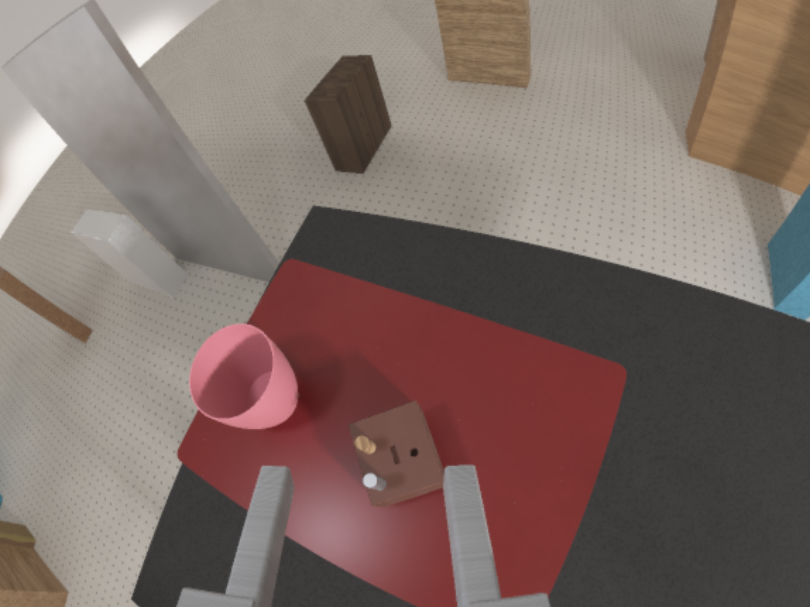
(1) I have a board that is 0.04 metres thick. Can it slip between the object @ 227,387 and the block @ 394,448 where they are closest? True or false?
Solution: true
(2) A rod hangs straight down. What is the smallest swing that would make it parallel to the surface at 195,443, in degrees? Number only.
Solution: 90
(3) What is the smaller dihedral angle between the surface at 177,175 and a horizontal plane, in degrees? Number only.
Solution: 90
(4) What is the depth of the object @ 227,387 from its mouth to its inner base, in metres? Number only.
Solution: 0.08
